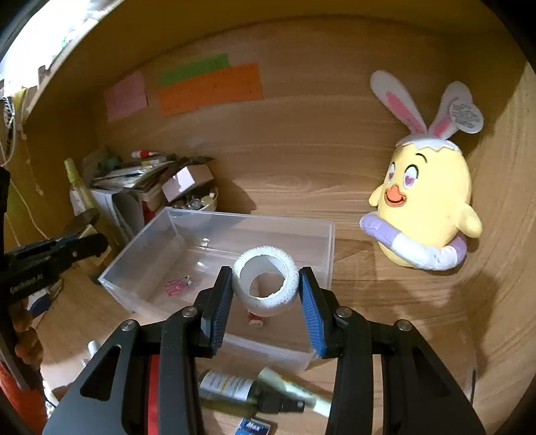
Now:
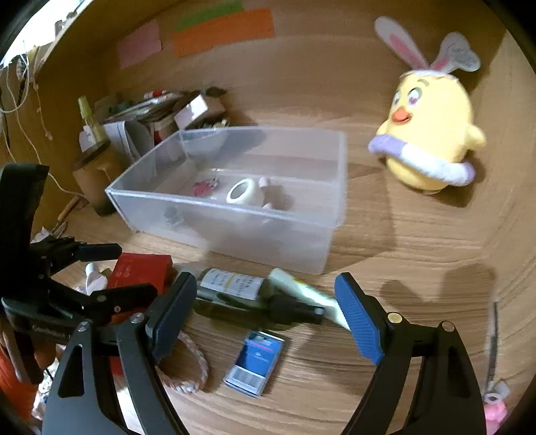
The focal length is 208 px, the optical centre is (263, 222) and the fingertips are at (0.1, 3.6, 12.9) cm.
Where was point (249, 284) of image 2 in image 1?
[241, 386]
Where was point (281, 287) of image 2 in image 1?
[269, 384]
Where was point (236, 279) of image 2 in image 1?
[230, 383]
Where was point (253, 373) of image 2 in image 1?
out of view
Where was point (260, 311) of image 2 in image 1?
[250, 405]
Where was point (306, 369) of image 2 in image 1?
out of view
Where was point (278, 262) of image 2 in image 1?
[266, 360]
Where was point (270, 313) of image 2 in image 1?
[259, 406]
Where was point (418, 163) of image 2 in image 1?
[409, 257]
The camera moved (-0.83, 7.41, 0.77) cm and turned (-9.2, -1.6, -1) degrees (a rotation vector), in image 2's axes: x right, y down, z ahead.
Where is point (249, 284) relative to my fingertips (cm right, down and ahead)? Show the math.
Match in image 1: (241, 386)
Lens distortion: too large to triangulate
Depth by eye ≈ 14.0 cm
Right of the camera = (x - centre x) * depth / focal length = (249 - 263) * 14.0 / 208 = -0.9 cm
Down from the camera = (y - centre y) * depth / focal length = (284 - 222) * 14.0 / 208 = 4.2 cm
Offset = (right, down, depth) - fingertips = (-0.9, 4.2, 14.0) - (0.1, 3.6, 12.9) = (-1.0, 0.6, 1.1) cm
Would the fingertips close on that exact spot? maybe
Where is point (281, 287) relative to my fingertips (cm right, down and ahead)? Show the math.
Match in image 1: (269, 384)
Lens distortion: too large to triangulate
Depth by eye ≈ 16.9 cm
Right of the camera ≈ 1.5 cm
Down from the camera ≈ 5.5 cm
Offset = (right, down, depth) - fingertips = (1.5, 5.5, 16.9) - (0.1, 3.6, 12.9) = (1.4, 1.9, 4.0) cm
Would the fingertips close on that exact spot? no
